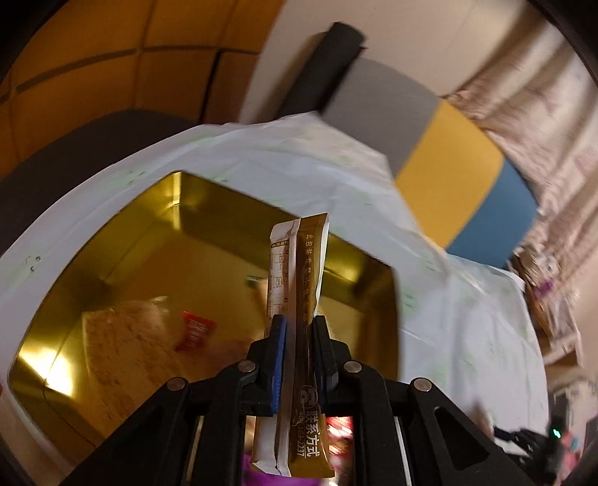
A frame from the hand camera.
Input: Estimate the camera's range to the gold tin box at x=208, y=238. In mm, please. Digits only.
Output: 241
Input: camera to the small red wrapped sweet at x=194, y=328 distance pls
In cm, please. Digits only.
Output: 16.5
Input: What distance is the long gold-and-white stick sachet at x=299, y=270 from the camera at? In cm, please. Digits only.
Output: 13.3
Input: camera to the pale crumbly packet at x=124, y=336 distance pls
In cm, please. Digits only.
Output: 12.9
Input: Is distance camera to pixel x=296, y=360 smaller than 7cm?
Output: nope
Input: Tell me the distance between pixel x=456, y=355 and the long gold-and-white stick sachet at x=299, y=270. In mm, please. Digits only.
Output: 308
